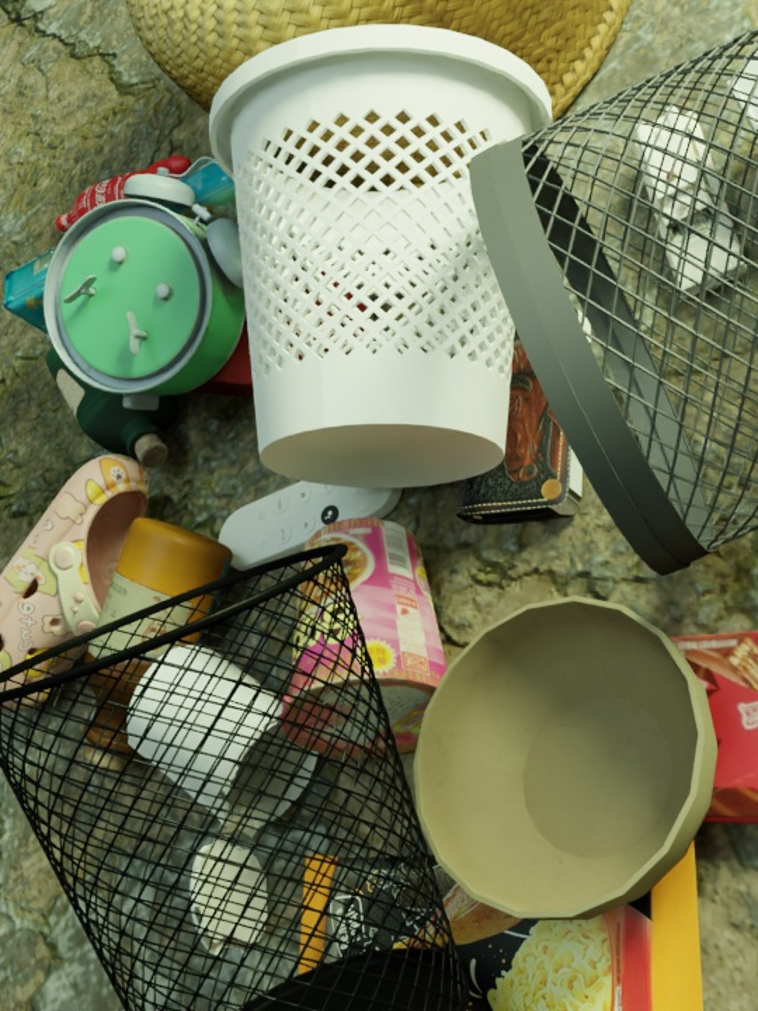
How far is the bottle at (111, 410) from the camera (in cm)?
92.2
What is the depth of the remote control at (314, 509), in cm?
81.6
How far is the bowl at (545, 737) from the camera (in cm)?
61.4
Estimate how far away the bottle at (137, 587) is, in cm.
81.6
